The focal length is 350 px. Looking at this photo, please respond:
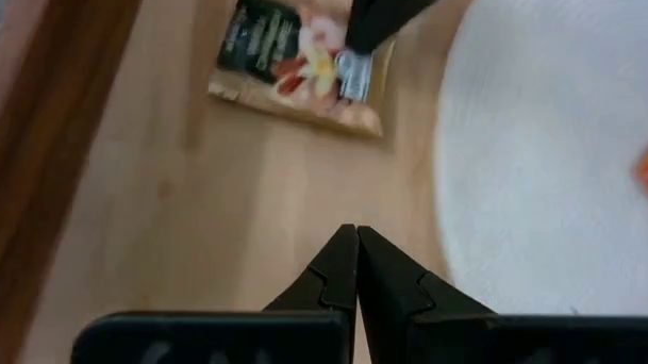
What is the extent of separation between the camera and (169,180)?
0.449ft

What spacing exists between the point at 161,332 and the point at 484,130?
0.573 ft

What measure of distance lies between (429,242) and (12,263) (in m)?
0.16

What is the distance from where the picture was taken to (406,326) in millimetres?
60

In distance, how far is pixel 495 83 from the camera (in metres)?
0.18

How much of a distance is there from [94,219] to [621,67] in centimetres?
28.6

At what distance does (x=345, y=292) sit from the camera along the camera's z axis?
0.06 meters

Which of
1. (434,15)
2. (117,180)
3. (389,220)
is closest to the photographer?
(117,180)

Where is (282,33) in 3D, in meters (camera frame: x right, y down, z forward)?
(-0.019, -0.069, 0.160)

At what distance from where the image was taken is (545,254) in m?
0.17

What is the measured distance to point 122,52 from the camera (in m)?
0.14

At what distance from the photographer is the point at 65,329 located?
120 mm

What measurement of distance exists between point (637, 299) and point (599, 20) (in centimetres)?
16.2

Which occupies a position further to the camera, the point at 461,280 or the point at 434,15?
the point at 434,15

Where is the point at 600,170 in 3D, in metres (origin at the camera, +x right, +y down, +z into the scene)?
(0.151, -0.006, 0.183)

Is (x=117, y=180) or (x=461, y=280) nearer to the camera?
(x=117, y=180)

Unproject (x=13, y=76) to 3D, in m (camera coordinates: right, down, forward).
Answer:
(-0.088, -0.030, 0.099)

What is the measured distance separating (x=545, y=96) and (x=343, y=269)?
175 mm

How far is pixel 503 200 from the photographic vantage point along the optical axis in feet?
0.55

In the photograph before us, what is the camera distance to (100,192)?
130 mm

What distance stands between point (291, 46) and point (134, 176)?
88mm

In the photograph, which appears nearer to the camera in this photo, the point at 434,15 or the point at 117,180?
the point at 117,180

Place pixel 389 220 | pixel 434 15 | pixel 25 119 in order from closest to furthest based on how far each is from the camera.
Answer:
1. pixel 25 119
2. pixel 389 220
3. pixel 434 15
